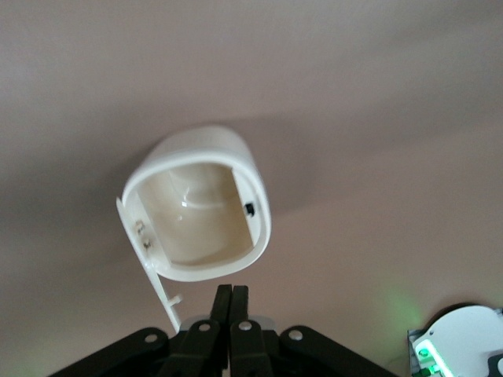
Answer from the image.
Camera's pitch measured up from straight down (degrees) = 26
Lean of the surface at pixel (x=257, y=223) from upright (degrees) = 83
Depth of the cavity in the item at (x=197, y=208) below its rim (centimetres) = 12.4
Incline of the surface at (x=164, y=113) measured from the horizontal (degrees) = 0
